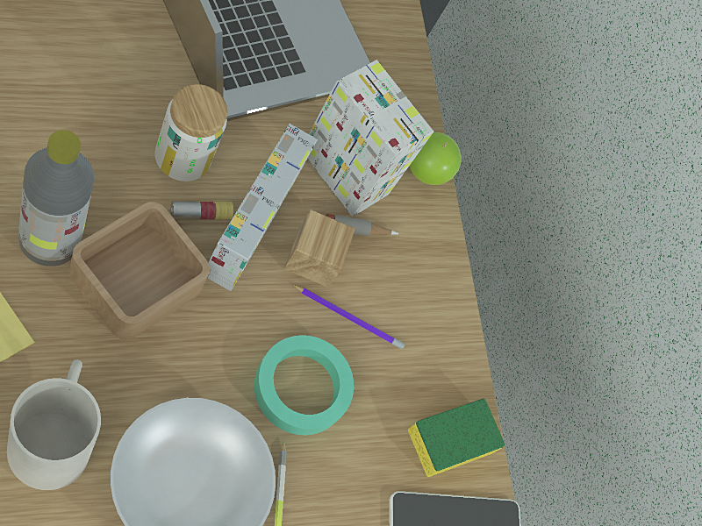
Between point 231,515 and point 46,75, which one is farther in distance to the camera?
point 46,75

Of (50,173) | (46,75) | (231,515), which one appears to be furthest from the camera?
(46,75)

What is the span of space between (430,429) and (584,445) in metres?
0.499

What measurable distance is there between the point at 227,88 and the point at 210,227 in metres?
0.186

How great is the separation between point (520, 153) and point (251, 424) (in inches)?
33.31

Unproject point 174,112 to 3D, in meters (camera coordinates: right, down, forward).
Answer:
(-0.192, -0.163, 1.238)

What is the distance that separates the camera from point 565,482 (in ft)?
5.717

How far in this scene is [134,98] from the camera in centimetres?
136.5

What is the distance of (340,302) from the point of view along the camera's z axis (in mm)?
1337

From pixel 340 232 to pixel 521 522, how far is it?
31.20 inches

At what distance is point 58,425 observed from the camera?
1.179 meters

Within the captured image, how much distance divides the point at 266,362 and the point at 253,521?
175 mm

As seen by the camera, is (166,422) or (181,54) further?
(181,54)

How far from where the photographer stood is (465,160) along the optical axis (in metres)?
2.078

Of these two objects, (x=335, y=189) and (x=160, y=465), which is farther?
(x=335, y=189)

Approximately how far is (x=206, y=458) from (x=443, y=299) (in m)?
0.355

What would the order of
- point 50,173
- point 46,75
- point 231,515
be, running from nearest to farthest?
1. point 50,173
2. point 231,515
3. point 46,75

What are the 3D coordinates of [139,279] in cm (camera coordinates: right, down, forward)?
(-23.5, 1.8, 127.1)

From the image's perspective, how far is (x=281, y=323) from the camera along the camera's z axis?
1304mm

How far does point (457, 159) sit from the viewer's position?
4.608ft

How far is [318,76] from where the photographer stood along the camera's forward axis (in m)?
1.442

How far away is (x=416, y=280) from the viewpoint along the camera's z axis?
138.0 cm

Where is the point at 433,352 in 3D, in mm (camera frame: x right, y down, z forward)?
(98, 106, 1347)
